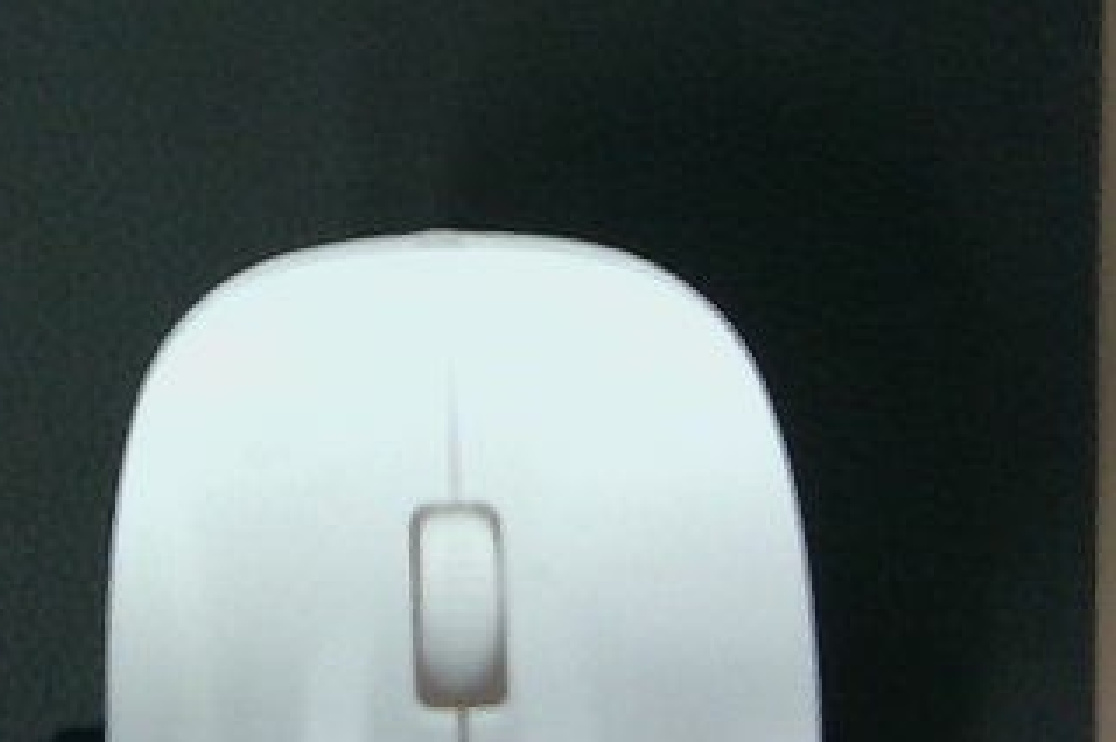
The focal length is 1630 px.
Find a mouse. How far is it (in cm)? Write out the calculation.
Location: (470, 733)
Edge pixels: (110, 644), (813, 644)
Span in pixels = 813 - 110 = 703 px
Real span: about 5.7 cm
Distance from the camera = focal length * real span / span in pixels = 1630 * 5.7 / 703 = 13.2 cm
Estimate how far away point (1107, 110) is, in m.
0.178
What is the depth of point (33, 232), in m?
0.180
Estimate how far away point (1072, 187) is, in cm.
17.9
